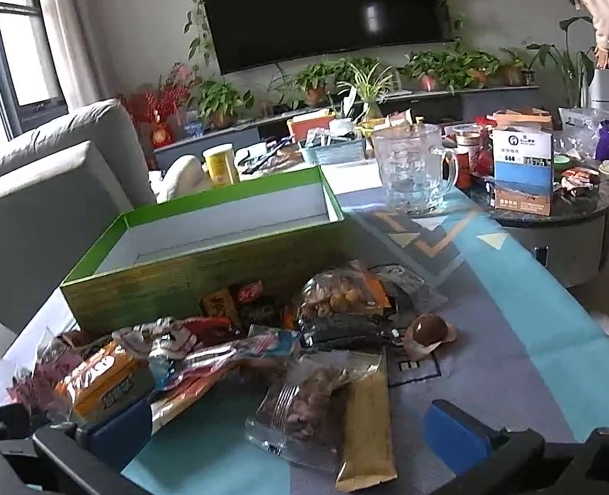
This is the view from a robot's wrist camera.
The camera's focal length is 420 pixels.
**Question:** What distance separates the green box at pixel (195,264) from the camera, in millimetres? Return JSON.
**Answer:** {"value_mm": 351}

**Question:** How far are the green box at pixel (195,264) and the tan strip at pixel (367,428) from each other, in millimetres? Return JSON.
**Answer:** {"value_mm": 206}

**Question:** Next: the point at (104,86) or the round coffee table at pixel (550,230), which is closer to the camera? Return JSON.
**Answer:** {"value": "round coffee table at pixel (550,230)"}

**Question:** Given the tan strip at pixel (367,428) and the point at (414,354), return the one farther from the camera. Return JSON.
**Answer:** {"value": "point at (414,354)"}

**Question:** For this image, determine the depth of the point at (420,407). Use millimetres. Return JSON.
**Answer:** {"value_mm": 236}

**Question:** Let me know the depth of the point at (0,32). Use millimetres. Return JSON.
**Answer:** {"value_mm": 1540}

**Question:** What distance separates the point at (414,354) from the point at (561,9), in millimetres? Return JSON.
**Answer:** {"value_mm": 3580}

